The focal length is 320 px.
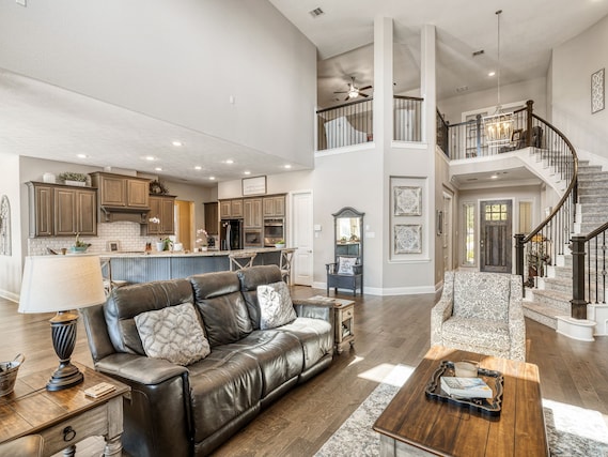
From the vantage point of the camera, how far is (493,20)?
6.45 metres

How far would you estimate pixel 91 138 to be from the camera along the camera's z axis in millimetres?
5038

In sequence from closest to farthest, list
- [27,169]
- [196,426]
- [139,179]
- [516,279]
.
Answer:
[196,426]
[516,279]
[27,169]
[139,179]

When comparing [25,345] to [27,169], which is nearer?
[25,345]

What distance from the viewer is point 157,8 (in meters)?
4.13

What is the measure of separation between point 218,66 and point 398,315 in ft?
15.9

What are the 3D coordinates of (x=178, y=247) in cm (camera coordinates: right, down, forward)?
(-251, 39, 639)

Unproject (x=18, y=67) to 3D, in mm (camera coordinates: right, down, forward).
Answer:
(-2611, -1468, 2928)

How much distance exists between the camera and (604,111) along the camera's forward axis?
256 inches

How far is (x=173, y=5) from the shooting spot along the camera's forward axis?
4344 millimetres

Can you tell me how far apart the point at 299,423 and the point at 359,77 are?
29.8 feet

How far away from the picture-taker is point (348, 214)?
6.85 metres

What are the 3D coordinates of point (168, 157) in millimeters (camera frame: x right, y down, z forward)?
(-2738, -1425, 6431)

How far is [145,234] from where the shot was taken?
811cm

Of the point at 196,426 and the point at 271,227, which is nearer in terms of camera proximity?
the point at 196,426

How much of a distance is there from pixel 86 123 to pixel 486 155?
27.3 ft

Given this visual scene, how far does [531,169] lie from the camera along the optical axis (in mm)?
6858

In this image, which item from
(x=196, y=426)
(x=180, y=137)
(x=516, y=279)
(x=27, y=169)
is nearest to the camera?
(x=196, y=426)

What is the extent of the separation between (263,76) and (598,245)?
257 inches

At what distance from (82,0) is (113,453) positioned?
13.7 feet

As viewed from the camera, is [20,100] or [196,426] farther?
[20,100]

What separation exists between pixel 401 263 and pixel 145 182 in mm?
6244

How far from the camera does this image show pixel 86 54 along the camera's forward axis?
341 cm
